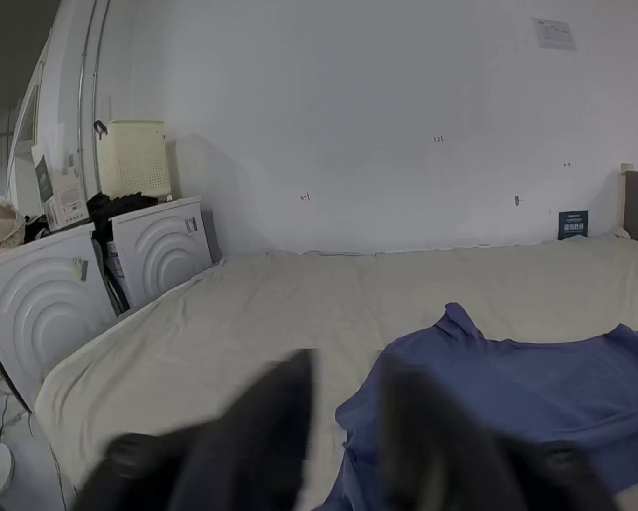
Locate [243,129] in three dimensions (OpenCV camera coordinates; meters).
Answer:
(-0.410, -0.647, 1.263)

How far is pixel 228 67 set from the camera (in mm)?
1178

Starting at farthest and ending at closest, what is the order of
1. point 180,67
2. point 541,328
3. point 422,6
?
point 180,67
point 422,6
point 541,328

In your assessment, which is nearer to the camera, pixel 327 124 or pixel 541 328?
pixel 541 328

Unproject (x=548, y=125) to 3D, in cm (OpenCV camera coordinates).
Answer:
(96.3, -54.2, 74.4)

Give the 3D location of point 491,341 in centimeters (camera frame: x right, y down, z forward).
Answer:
(31.8, 17.0, 41.2)

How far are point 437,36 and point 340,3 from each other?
1.640 feet

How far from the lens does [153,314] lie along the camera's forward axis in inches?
29.88

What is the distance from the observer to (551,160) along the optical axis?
0.788 metres

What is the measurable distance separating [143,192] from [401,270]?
4.448 feet

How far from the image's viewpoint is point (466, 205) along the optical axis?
3.270ft

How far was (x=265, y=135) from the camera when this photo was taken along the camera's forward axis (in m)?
1.230

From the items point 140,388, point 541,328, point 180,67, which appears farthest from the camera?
point 180,67

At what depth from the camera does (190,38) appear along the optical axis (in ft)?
3.940

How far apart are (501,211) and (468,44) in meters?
0.758

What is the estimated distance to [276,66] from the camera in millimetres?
1092

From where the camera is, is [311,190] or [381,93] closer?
[381,93]

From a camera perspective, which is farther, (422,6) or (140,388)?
(422,6)

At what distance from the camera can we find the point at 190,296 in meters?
0.869

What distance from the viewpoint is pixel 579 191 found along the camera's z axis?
0.765m

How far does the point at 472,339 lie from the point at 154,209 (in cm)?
127.6

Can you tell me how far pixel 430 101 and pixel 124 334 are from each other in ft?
4.545

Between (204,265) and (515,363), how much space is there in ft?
4.652
